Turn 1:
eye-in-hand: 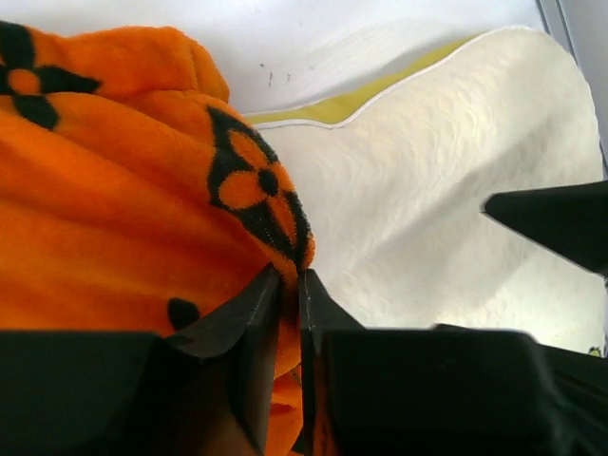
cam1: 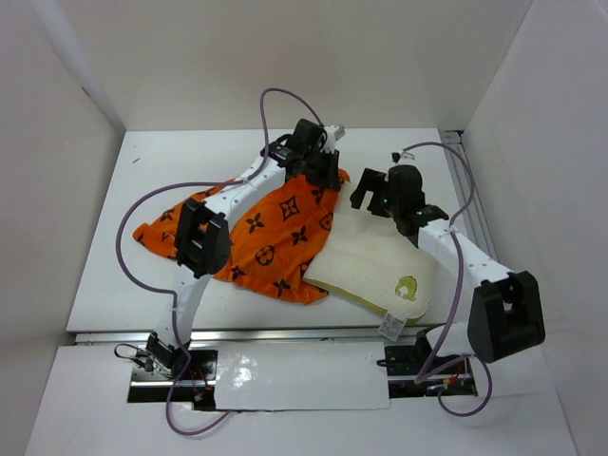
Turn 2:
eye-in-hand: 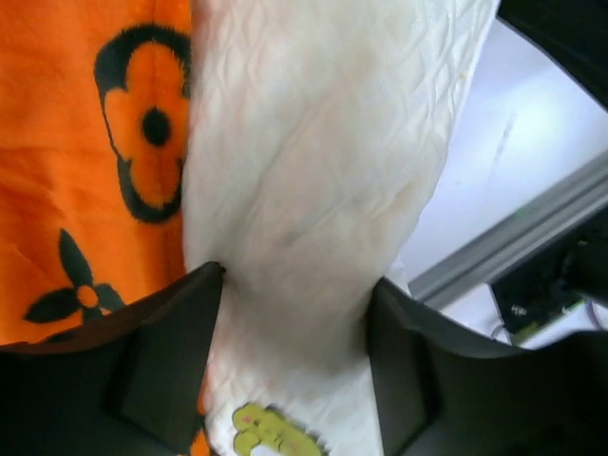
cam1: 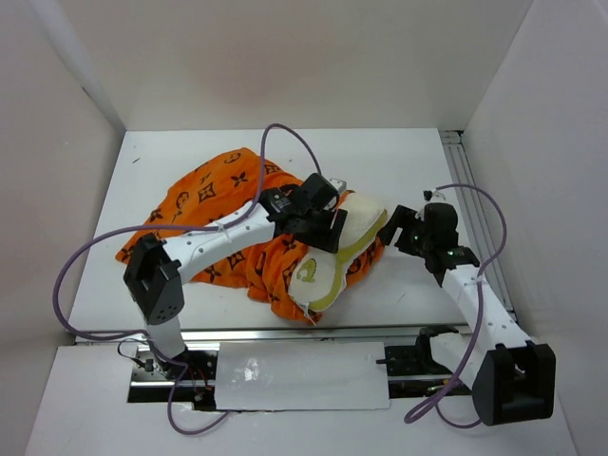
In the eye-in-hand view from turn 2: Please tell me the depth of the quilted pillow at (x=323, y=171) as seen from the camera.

14.2 cm

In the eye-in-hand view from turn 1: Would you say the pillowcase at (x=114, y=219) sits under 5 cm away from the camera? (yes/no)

no

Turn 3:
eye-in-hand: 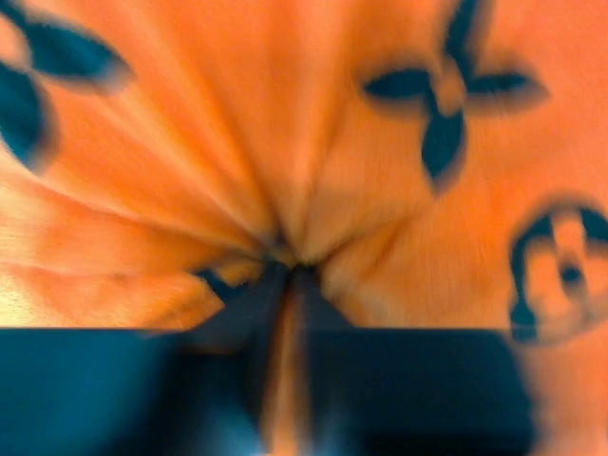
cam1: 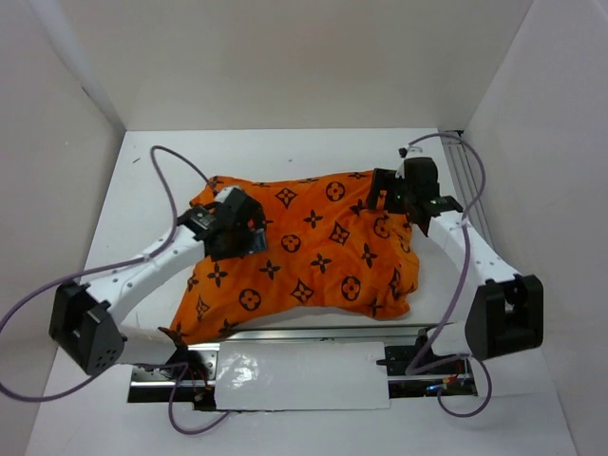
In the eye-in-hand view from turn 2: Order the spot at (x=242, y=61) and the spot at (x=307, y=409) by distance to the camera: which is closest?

the spot at (x=242, y=61)

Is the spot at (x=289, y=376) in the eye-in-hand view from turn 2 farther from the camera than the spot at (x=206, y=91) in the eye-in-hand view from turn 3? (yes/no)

yes

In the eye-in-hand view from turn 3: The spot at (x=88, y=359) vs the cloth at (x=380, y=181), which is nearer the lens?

the spot at (x=88, y=359)

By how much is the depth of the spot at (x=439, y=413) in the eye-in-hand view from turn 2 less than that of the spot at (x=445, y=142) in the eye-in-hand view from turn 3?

5.5 cm

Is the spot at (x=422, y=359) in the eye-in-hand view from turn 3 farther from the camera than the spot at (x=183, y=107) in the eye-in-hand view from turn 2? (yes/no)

no

